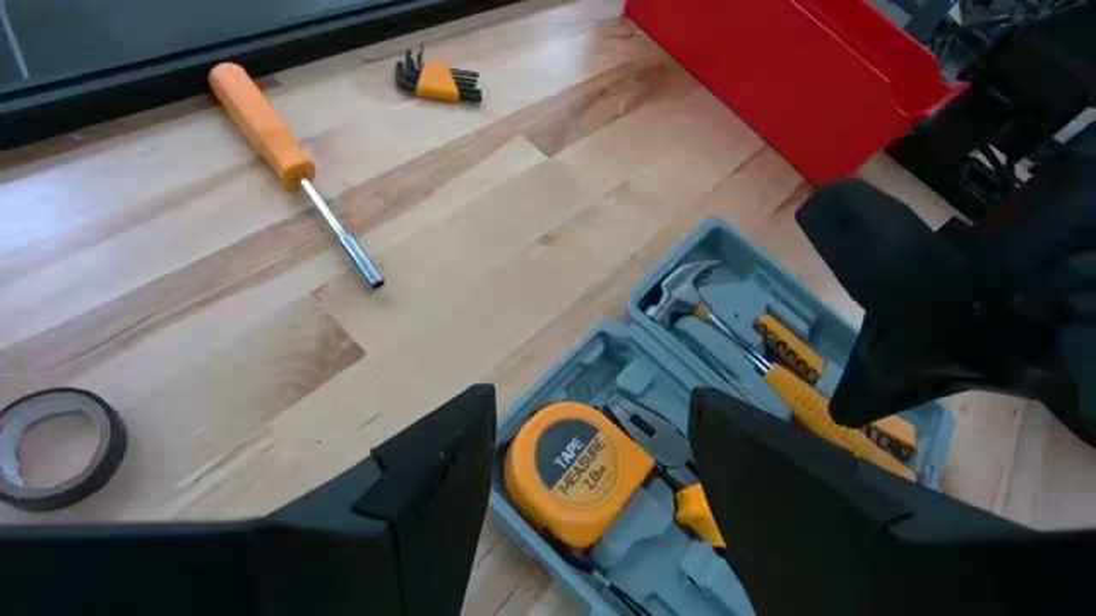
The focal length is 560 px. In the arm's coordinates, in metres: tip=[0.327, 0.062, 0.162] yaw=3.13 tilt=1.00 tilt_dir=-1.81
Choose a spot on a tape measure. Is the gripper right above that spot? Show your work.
Tape measure: at (574, 466)
Spot straight below the gripper: (448, 566)
Offset right in the image ≈ 0.048 m
Offset up in the image ≈ 0.041 m
Image right, in the arm's axes = (cos(yaw), sin(yaw)) = (cos(3.13), sin(3.13)) = (-1.000, 0.012)
Image up, in the arm's axes = (-sin(yaw), cos(yaw)) = (-0.012, -1.000)
Move = offset right × image right + offset up × image up = 0.048 × (-1.000, 0.012) + 0.041 × (-0.012, -1.000) = (-0.048, -0.040) m
Goal = tip + move = (0.327, 0.062) + (-0.048, -0.040) = (0.279, 0.022) m
Length of the move = √((-0.048)² + (-0.040)²) = 0.062 m
Lined up (within 0.02 m)? 0.062 ≥ 0.02, so no
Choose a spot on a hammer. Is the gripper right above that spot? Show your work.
Hammer: at (687, 295)
Spot straight below the gripper: (448, 566)
Offset right in the image ≈ 0.123 m
Offset up in the image ≈ 0.157 m
Image right, in the arm's axes = (cos(yaw), sin(yaw)) = (cos(3.13), sin(3.13)) = (-1.000, 0.012)
Image up, in the arm's axes = (-sin(yaw), cos(yaw)) = (-0.012, -1.000)
Move = offset right × image right + offset up × image up = 0.123 × (-1.000, 0.012) + 0.157 × (-0.012, -1.000) = (-0.125, -0.156) m
Goal = tip + move = (0.327, 0.062) + (-0.125, -0.156) = (0.202, -0.094) m
Length of the move = √((-0.125)² + (-0.156)²) = 0.200 m
Lined up (within 0.02 m)? 0.200 ≥ 0.02, so no
